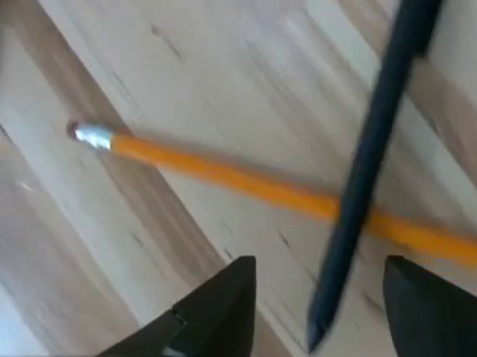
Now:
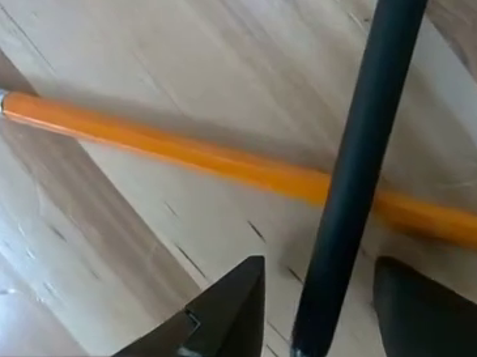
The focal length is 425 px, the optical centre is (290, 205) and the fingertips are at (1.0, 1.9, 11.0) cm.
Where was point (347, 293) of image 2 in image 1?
[348, 287]
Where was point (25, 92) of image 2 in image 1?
[124, 132]
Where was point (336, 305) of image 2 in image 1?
[337, 292]
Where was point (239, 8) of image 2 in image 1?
[281, 85]
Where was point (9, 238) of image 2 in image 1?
[99, 243]
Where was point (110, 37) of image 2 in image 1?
[189, 99]
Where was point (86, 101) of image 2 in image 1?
[168, 142]
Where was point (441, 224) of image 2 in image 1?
[415, 235]
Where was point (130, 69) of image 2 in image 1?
[201, 122]
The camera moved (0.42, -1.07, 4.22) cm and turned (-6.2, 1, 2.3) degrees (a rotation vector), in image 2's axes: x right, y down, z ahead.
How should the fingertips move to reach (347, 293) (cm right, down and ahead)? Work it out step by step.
Match in image 1: (348, 287)
Lens distortion: small
With the camera's turn undone = (348, 287) rotated by (6.2, -1, -2.3) degrees = (342, 238)
Shift in y = 238 − 293 = -55 px
Pixels from centre = 238 − 205 = 33 px
Depth = (focal length × move down − pixels from centre × move ahead) ÷ shift = (425 × (-1.07) − 33 × 4.22) ÷ (-55) = (-454.75 − 139.26) ÷ (-55) = -594.01 ÷ (-55) = 10.8 cm
Right of the camera = (x − centre x) × depth ÷ focal length = (347 − 290) × 10.8 ÷ 425 = 1.4 cm
Down from the camera = (y − centre y) × depth ÷ focal length = (293 − 205) × 10.8 ÷ 425 = 2.2 cm
Offset = (right, down, depth) − fingertips = (1.4, 2.2, 10.8) − (1.0, 1.9, 11.0) = (0.4, 0.3, -0.2) cm
Between the fingers? yes
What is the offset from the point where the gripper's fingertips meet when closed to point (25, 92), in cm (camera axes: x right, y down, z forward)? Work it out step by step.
Match in image 1: (124, 132)
Lens distortion: small
With the camera's turn undone = (124, 132) rotated by (6.2, -1, -2.3) degrees = (107, 90)
Shift in x = 107 − 25 = 82 px
Pixels from centre = 107 − 290 = -183 px
Depth = (focal length × move right − pixels from centre × move ahead) ÷ shift = (425 × 0.42 − (-183) × 4.22) ÷ 82 = (178.5 − (-772.26)) ÷ 82 = 950.76 ÷ 82 = 11.6 cm
Right of the camera = (x − centre x) × depth ÷ focal length = (25 − 290) × 11.6 ÷ 425 = -7.2 cm
Down from the camera = (y − centre y) × depth ÷ focal length = (92 − 205) × 11.6 ÷ 425 = -3.1 cm
Offset = (right, down, depth) − fingertips = (-7.2, -3.1, 11.6) − (1.0, 1.9, 11.0) = (-8.2, -5.0, 0.6) cm
Between the fingers? no
